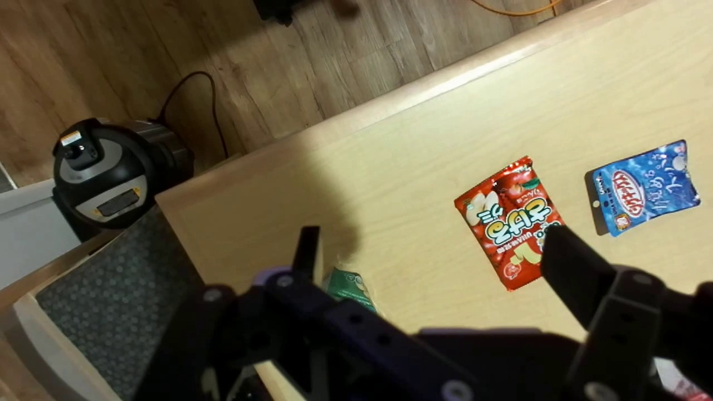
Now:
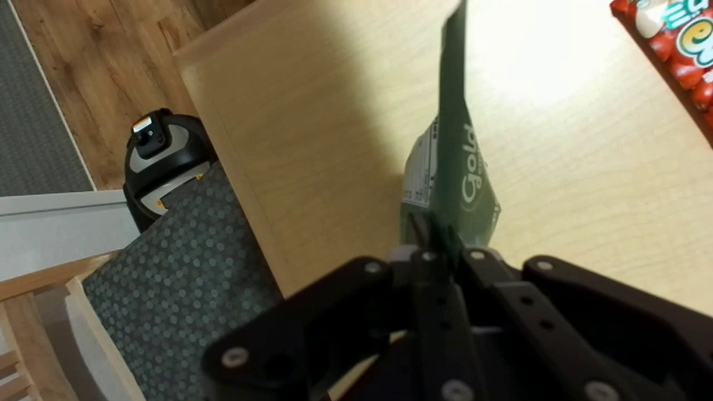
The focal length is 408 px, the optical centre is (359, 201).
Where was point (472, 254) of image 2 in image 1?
on the gripper
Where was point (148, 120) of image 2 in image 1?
[77, 134]
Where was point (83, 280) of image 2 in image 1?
[37, 296]
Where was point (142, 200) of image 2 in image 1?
[78, 208]
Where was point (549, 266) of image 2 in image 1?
on the gripper
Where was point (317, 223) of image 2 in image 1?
hidden
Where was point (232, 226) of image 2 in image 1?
[184, 257]
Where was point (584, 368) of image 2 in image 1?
on the gripper
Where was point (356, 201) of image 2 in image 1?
hidden
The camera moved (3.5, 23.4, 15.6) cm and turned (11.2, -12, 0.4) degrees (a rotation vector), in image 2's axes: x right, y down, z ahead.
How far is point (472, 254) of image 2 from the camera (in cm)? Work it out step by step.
Match in image 1: it moves with the camera, so can't triangulate
Depth by eye: about 13.1 cm
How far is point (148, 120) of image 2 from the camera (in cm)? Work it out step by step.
Match in image 1: (77, 134)
Lens distortion: small
With the camera's turn undone = (77, 134) rotated by (-11.2, 12, -0.4) degrees = (191, 219)
Disparity in y = 219 - 120 = 99 px
Pixels from centre = 219 - 201 = 18 px
Depth = (focal length * move down - pixels from centre * move ahead) / disparity = (408 * 23.4 - 18 * 15.6) / 99 = (9547.2 - 280.8) / 99 = 9266.4 / 99 = 93.6 cm
